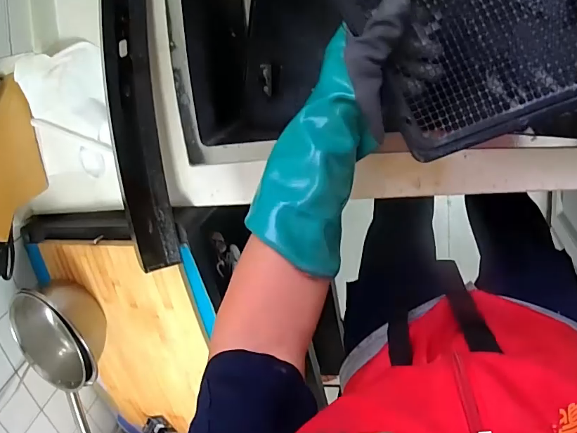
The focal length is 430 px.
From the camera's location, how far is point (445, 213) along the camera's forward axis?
1.29 meters

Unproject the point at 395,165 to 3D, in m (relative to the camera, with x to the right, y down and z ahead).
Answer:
(0.137, -0.066, 0.547)

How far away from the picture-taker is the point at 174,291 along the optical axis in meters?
0.64

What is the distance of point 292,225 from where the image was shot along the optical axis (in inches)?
15.50

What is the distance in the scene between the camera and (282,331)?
371 millimetres

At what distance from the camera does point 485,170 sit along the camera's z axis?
1.614 ft

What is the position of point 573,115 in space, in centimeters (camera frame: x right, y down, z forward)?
(30.1, -11.0, 38.2)

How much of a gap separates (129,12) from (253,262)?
37.1 cm

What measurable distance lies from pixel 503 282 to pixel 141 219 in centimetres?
55.8

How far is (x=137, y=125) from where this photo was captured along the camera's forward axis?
539mm

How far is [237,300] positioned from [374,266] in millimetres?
474

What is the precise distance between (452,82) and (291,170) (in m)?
0.18

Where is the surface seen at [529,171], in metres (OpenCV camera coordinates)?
(0.296, -0.056, 0.476)

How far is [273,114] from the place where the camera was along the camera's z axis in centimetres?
62.8

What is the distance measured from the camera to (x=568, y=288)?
1.937ft

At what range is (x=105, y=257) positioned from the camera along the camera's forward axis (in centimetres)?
65.2
